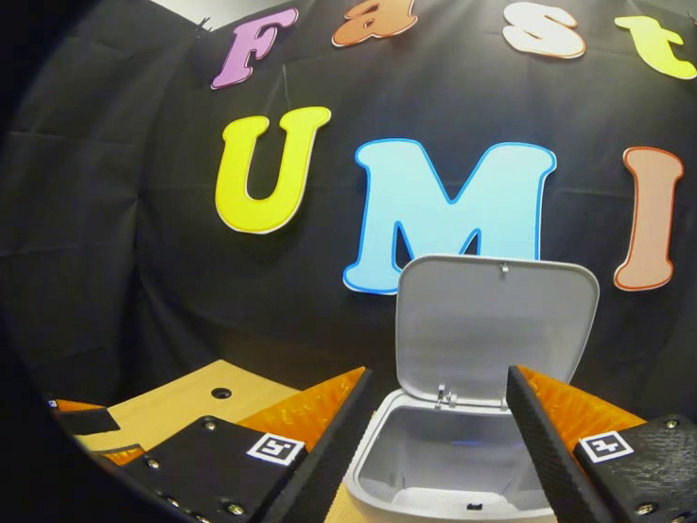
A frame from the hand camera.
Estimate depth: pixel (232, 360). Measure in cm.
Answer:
~77.3cm
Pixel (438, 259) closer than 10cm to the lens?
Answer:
no
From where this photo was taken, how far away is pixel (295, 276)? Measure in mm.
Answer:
~600mm
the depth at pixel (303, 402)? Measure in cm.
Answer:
~11.6cm
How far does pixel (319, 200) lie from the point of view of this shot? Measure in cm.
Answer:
~55.4cm
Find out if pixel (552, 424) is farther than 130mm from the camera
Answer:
no
